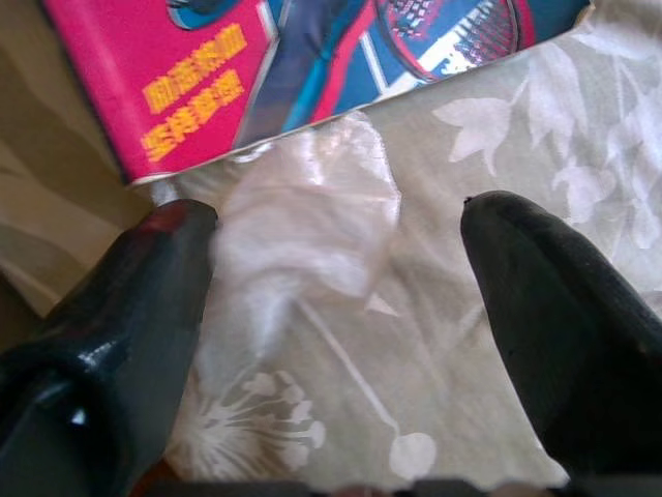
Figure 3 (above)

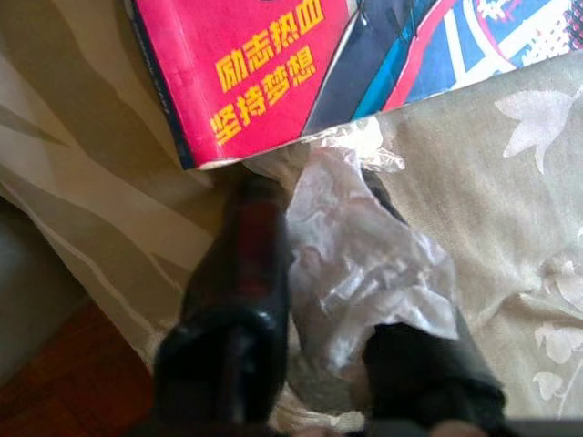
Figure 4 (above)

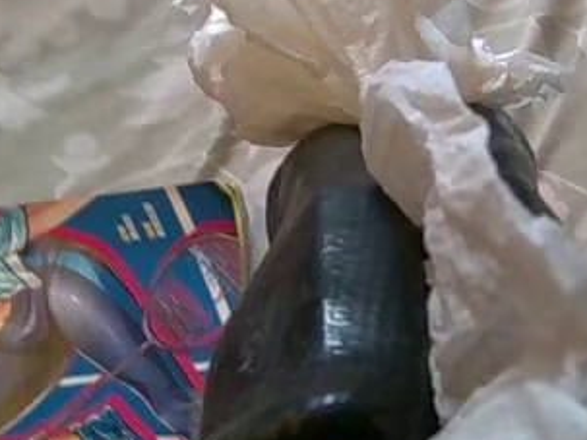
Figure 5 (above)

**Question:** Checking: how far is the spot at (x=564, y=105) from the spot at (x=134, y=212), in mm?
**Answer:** 189mm

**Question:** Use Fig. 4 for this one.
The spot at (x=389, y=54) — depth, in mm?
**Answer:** 86mm

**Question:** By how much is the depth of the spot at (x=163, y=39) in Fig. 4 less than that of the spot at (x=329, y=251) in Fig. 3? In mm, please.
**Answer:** 54mm

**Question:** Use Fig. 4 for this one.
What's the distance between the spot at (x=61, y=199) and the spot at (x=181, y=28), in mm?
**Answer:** 66mm

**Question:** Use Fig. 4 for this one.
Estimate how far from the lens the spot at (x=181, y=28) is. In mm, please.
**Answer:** 74mm

